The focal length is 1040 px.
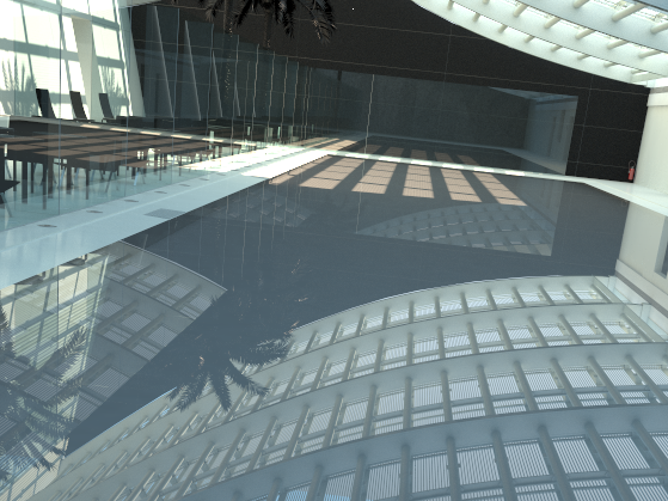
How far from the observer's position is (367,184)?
23730 mm

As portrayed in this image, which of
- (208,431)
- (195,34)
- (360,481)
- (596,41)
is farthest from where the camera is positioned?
(596,41)

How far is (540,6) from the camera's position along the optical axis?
2652cm

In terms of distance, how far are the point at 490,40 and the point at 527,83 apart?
196 centimetres

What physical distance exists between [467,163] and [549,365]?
3149 cm

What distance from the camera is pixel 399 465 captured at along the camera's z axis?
4.71 meters

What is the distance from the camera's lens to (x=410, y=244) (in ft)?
44.1

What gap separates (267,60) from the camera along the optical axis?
90.6 feet

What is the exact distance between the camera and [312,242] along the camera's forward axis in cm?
1264

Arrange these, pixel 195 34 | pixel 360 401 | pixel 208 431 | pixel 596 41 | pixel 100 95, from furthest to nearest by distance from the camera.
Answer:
pixel 596 41 → pixel 195 34 → pixel 100 95 → pixel 360 401 → pixel 208 431

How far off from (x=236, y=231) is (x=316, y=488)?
8.75m

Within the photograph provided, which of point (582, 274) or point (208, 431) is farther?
point (582, 274)

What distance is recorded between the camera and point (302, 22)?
39538mm

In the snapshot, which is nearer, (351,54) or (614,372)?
(614,372)

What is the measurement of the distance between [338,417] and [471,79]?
3491cm

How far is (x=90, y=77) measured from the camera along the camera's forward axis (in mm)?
13097

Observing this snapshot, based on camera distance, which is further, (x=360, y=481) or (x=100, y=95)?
(x=100, y=95)

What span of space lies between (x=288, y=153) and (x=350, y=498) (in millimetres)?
29325

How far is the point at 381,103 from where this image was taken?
38337 mm

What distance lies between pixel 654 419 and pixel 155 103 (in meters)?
11.7

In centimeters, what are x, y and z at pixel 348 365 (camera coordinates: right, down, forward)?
(9, 71, 659)

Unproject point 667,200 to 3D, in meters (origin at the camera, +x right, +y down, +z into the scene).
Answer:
(9.22, -1.32, 29.93)

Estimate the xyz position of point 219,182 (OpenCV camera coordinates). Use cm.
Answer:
(-208, -118, 1967)
